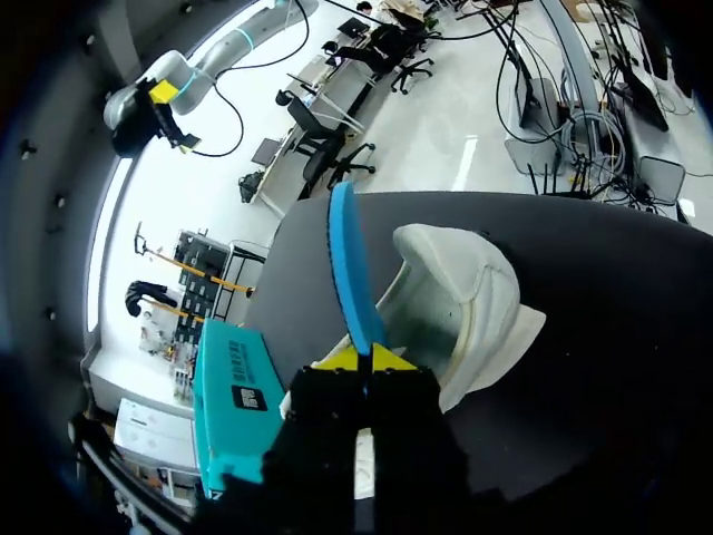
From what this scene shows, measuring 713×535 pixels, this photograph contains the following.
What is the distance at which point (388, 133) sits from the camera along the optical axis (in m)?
2.146

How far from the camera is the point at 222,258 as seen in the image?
235.8cm

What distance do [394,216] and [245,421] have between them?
1.215 ft

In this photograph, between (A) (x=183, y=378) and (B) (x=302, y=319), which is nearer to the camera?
(B) (x=302, y=319)

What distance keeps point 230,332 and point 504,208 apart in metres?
0.585

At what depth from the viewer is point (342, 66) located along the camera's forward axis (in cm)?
238.5

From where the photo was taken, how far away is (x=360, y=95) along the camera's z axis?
121.81 inches

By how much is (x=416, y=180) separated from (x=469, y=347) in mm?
1621

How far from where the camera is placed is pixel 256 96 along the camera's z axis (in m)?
2.334

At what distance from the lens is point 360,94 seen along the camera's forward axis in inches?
121.61

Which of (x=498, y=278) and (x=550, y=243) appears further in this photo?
(x=550, y=243)

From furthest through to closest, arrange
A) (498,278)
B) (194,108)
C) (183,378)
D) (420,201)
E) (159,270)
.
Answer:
(183,378) → (159,270) → (194,108) → (420,201) → (498,278)

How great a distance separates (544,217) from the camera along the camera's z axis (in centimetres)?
15.7

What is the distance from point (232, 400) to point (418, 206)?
399 millimetres

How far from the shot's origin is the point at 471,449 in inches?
5.14

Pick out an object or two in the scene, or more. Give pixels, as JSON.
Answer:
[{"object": "thin blue foam insole", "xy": [351, 274]}]

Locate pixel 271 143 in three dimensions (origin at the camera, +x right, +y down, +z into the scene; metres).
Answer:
(-1.128, -1.486, 2.509)

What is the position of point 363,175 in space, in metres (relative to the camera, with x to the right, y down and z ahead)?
(0.020, -0.835, 2.159)
